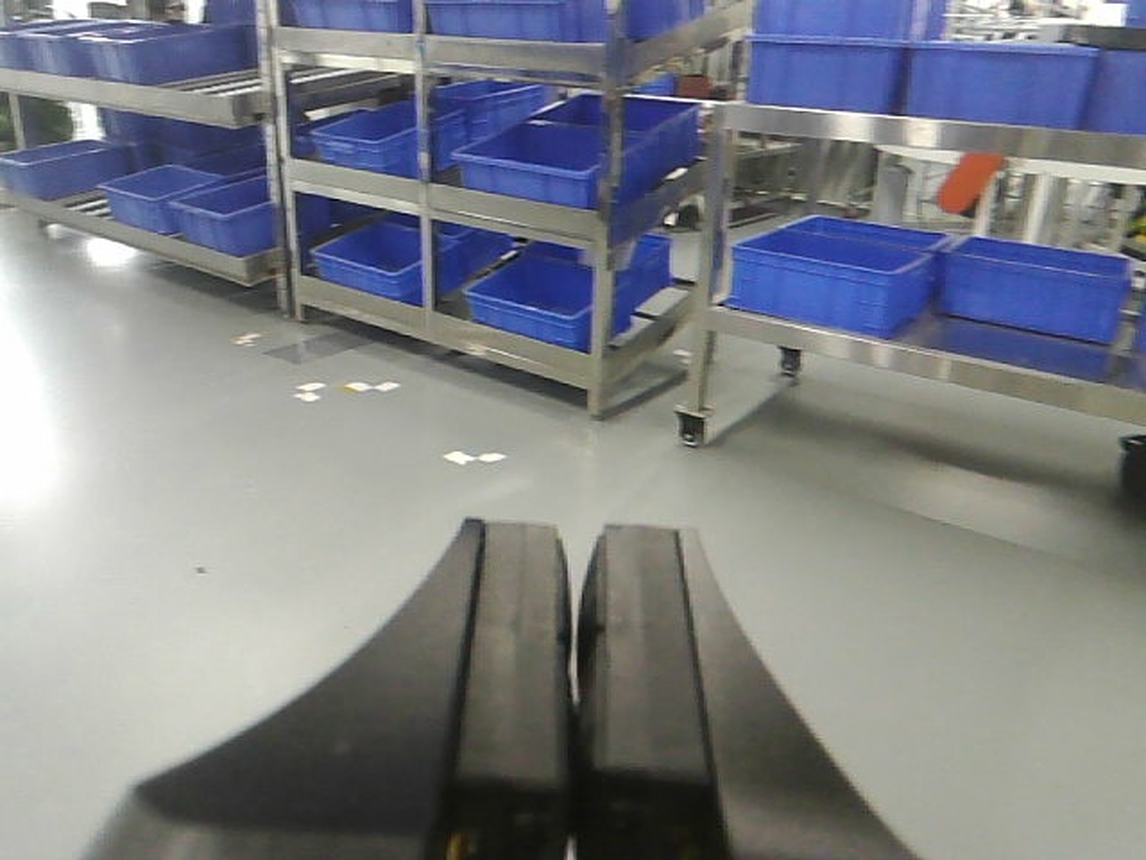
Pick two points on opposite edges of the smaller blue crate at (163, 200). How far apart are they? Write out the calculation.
True size ≈ 40.2 cm
Opposite edges: (114, 215), (215, 185)
Size in the image = sqrt((215 - 114)^2 + (215 - 185)^2) = 105 px
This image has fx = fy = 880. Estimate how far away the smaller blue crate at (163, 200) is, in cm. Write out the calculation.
Depth = focal length * true size / size in the image = 880 * 40.2 / 105 = 336.9 cm
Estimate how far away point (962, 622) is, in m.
1.618
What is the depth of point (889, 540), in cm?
187.7
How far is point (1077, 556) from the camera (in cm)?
185.3
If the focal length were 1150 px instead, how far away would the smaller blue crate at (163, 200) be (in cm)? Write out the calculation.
Depth = focal length * true size / size in the image = 1150 * 40.2 / 105 = 440.3 cm
